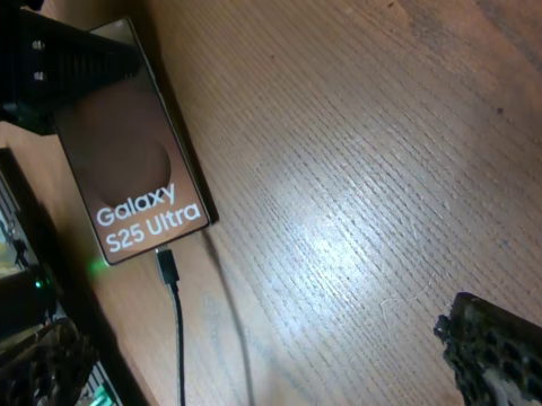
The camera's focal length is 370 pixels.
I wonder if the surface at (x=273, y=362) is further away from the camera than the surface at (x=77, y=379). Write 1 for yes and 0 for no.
1
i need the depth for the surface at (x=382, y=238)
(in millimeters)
About 182 mm
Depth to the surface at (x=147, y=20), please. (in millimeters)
About 250 mm
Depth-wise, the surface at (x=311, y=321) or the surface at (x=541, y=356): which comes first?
The surface at (x=541, y=356)
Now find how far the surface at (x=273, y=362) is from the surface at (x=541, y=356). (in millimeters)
About 196 mm
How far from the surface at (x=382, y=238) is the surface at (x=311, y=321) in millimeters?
About 70 mm
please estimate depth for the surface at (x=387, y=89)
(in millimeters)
About 167 mm
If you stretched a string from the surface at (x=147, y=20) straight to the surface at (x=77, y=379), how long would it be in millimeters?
About 238 mm
